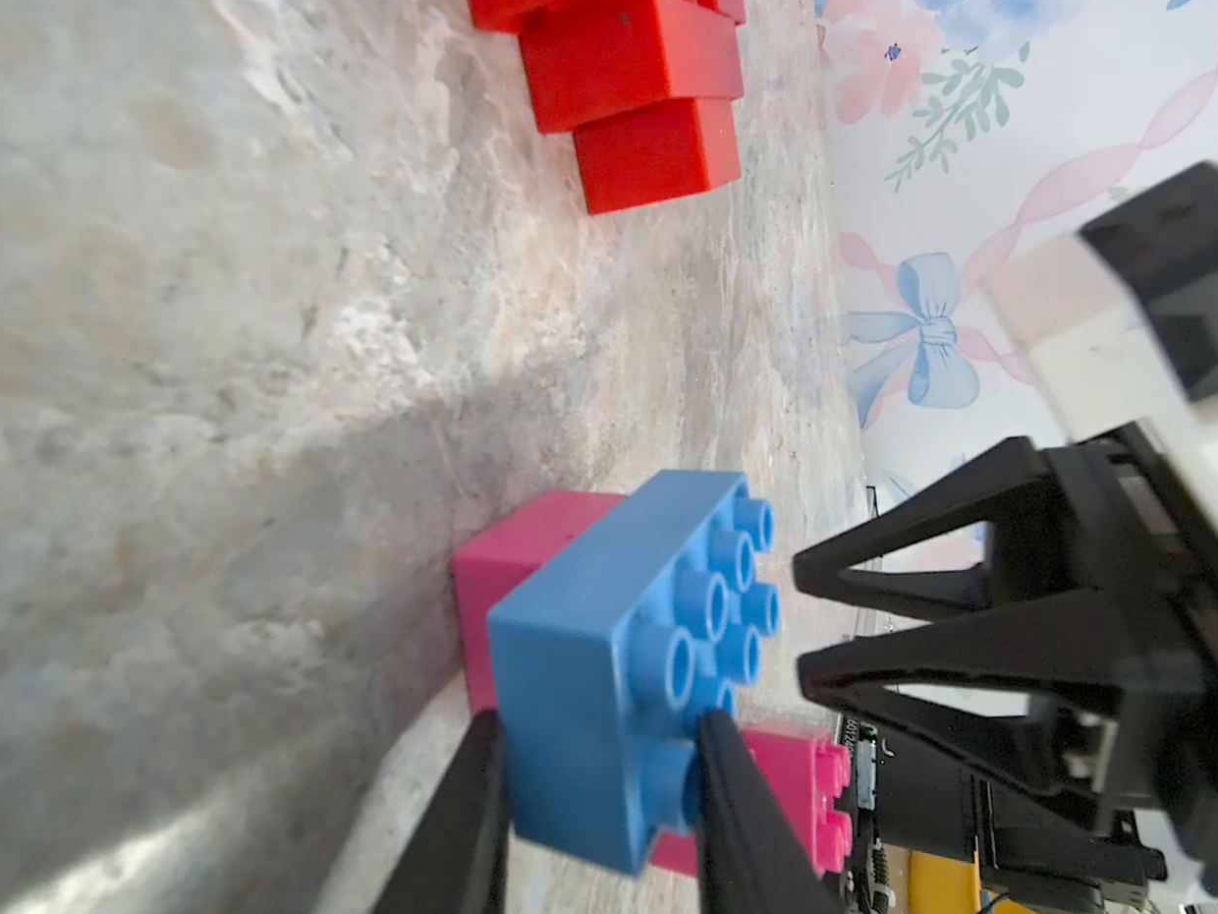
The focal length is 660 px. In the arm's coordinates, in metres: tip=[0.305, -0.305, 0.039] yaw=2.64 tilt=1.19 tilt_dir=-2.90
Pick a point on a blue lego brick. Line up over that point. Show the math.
Blue lego brick: pixel (592, 669)
Spot straight below the gripper: (455, 708)
Error right in the picture ~ -0.017 m (measured parallel to the ground, though from here the point appears right of the landing spot)
Error up in the picture ~ 0.012 m
Picture right, in the arm's axes = (cos(yaw), sin(yaw)) = (cos(2.64), sin(2.64)) = (-0.877, 0.481)
Picture up, in the arm's axes = (-sin(yaw), cos(yaw)) = (-0.481, -0.877)
Move = error right * picture right + error up * picture up = -0.017 * (-0.877, 0.481) + 0.012 * (-0.481, -0.877) = (0.009, -0.019) m
New position = tip + move = (0.305, -0.305) + (0.009, -0.019) = (0.314, -0.324) m
Distance to move = sqrt(0.009**2 + (-0.019)**2) = 0.021 m
Lined up before moving (within 0.02 m)? 0.021 >= 0.02, so no
